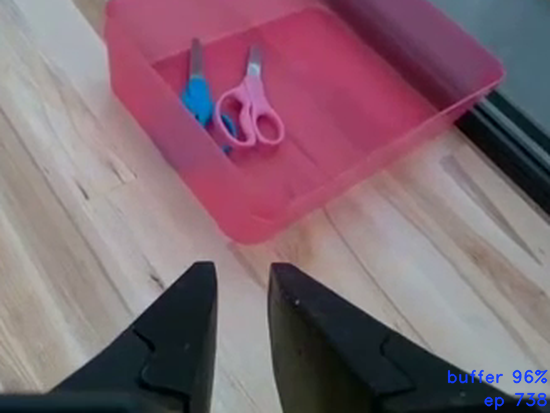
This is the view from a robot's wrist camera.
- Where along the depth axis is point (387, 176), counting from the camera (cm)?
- Approximately 43.8 centimeters.
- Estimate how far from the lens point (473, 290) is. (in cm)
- Approximately 40.5 centimeters.
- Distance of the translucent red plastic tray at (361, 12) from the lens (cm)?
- Approximately 50.4 centimeters.
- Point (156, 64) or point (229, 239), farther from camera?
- Point (156, 64).
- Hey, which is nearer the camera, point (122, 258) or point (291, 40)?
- Point (122, 258).
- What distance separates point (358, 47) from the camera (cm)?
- Approximately 50.7 centimeters.
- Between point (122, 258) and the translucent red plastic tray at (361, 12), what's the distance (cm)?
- Approximately 32.2 centimeters.
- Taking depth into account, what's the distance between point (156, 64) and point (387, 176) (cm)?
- Approximately 20.1 centimeters.
